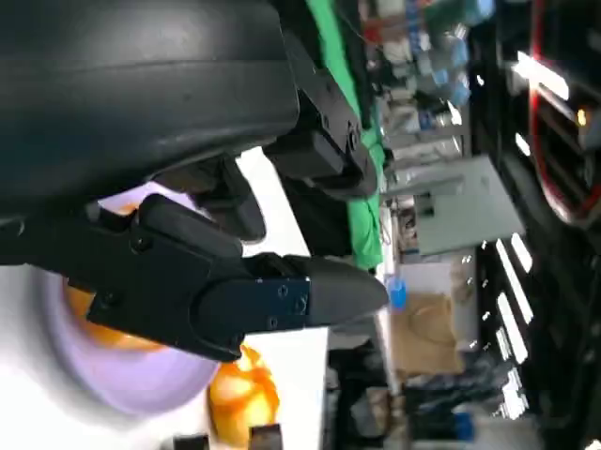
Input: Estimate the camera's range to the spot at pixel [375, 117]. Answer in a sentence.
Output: In camera coordinates, the spot at pixel [375, 117] has a depth of 129 cm.
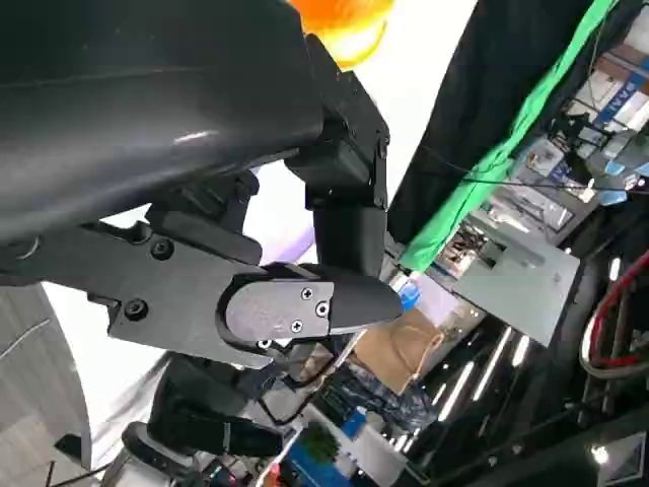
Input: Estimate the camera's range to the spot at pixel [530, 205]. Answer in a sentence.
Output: In camera coordinates, the spot at pixel [530, 205] has a depth of 532 cm.
